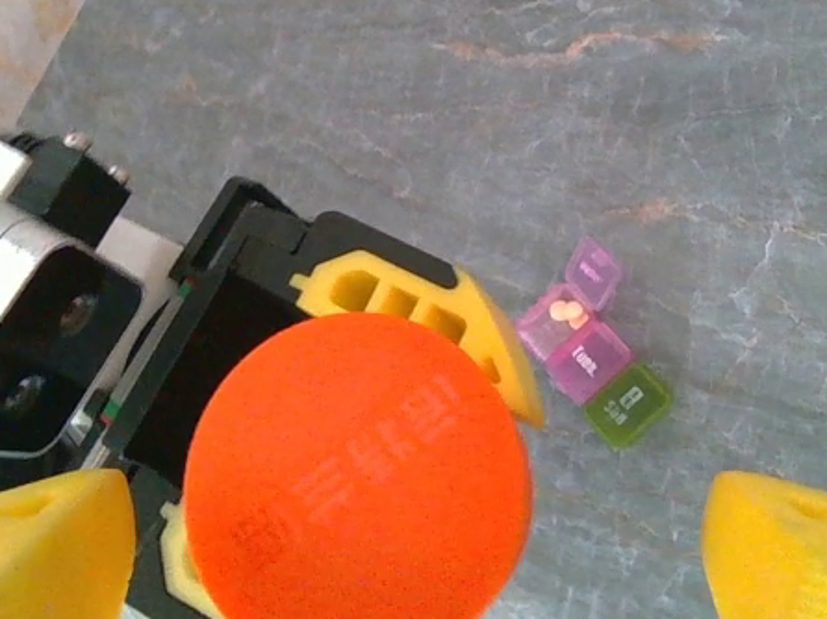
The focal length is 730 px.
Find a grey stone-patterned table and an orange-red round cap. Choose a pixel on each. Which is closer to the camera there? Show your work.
Grey stone-patterned table: pixel (707, 17), depth: about 40.9 cm
Orange-red round cap: pixel (355, 490), depth: about 10.2 cm
Depths: 10.2 < 40.9
Answer: orange-red round cap
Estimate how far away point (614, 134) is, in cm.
41.9
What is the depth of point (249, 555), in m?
0.100
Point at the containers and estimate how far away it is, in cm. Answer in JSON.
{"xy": [590, 349], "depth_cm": 37.9}
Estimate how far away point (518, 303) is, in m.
0.425
